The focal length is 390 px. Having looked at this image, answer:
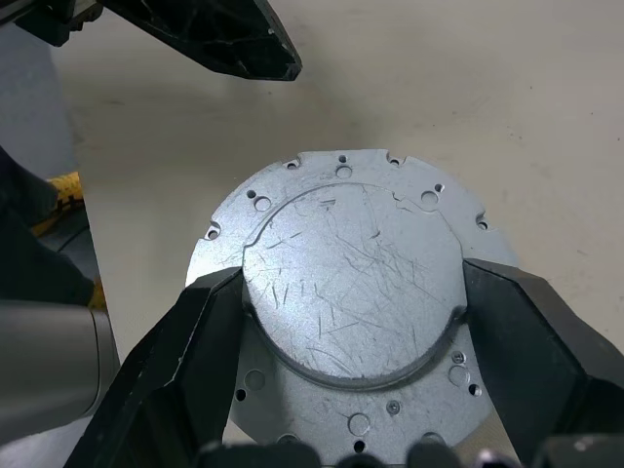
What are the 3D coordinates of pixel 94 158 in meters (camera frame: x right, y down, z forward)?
(-0.089, -0.031, 0.159)

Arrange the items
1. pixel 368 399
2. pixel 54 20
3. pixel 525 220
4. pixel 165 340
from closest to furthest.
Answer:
pixel 165 340 < pixel 368 399 < pixel 54 20 < pixel 525 220

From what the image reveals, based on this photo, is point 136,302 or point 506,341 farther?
point 136,302

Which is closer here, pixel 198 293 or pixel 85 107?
pixel 198 293

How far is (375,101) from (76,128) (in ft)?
0.429

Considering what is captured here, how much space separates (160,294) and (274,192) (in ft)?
0.205

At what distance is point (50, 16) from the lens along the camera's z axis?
0.365 feet

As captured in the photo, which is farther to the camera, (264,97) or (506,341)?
(264,97)

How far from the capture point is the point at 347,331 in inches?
3.50

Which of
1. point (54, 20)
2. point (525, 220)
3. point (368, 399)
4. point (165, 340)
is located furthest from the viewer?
point (525, 220)

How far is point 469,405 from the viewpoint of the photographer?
0.281ft

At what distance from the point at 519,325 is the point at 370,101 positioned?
0.402ft

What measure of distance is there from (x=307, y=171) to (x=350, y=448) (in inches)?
2.78

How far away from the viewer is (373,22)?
0.611 ft

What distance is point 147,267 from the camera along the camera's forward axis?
14.2 centimetres

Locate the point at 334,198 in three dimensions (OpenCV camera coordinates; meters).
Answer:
(0.008, -0.009, 0.105)

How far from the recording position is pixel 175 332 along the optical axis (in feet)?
0.220

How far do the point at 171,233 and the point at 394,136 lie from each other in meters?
0.098

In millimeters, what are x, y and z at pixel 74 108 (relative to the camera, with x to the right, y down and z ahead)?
(-103, -55, 169)

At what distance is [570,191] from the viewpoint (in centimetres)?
15.0

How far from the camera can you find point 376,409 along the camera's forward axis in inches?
3.38

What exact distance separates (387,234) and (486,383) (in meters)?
0.041

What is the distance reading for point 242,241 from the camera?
10.2 cm
